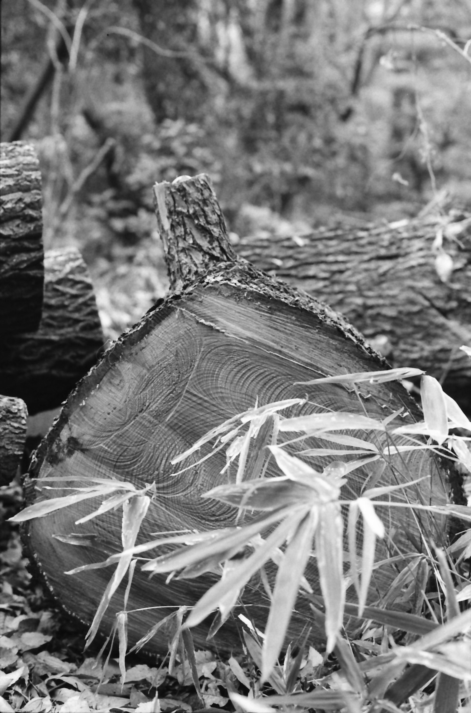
Question: The narrow green leaf at (287, 590) or the cut log at (191, 398), which one's closer?
A. the narrow green leaf
B. the cut log
Answer: A. the narrow green leaf

Question: How far does the spot at (465, 289) lie from the point of view of this shot?
A. 0.91m
B. 1.58m
Answer: B. 1.58m

Question: Estimate how far from the lens the spot at (415, 269) is.
A. 2.52m
B. 3.96m
C. 1.61m
Answer: C. 1.61m

Question: How far back from the lens is the spot at (180, 521)?
A. 2.22m
B. 1.11m
Answer: B. 1.11m

Question: How far is the spot at (26, 239) from where the picture was taken?
A. 1.36m
B. 2.00m
Answer: A. 1.36m

